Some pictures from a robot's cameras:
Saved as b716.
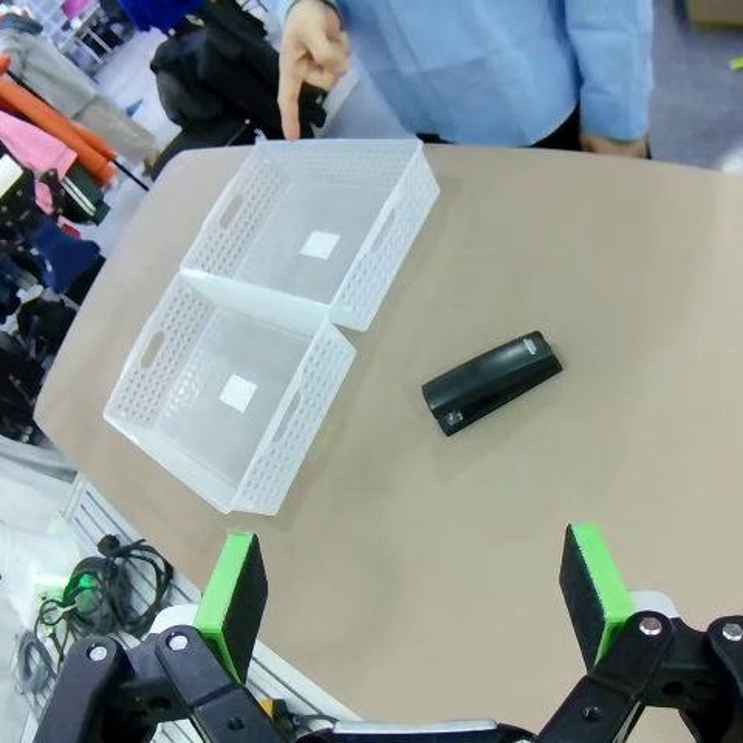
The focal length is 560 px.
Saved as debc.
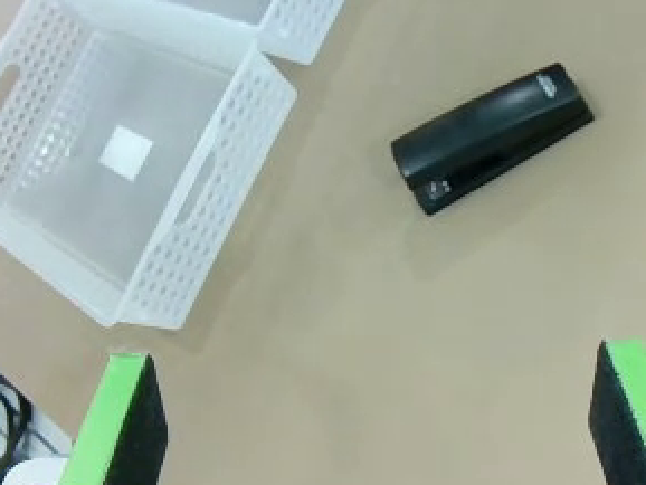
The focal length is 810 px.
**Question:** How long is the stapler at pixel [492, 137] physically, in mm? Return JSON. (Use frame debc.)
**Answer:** {"answer_mm": 113}

